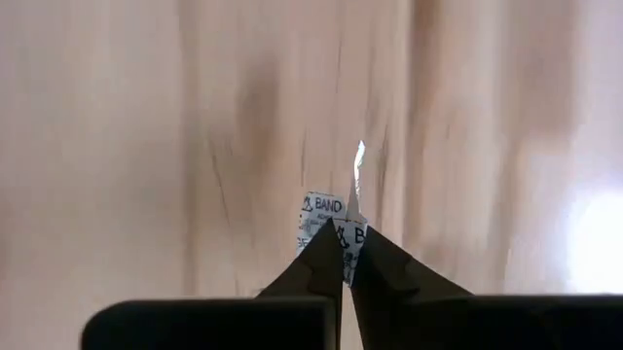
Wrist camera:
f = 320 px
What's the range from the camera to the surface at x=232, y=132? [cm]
12.3
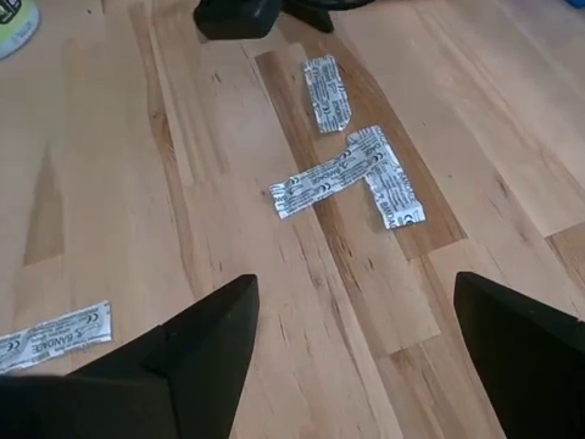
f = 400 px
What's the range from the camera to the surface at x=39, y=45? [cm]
42.2
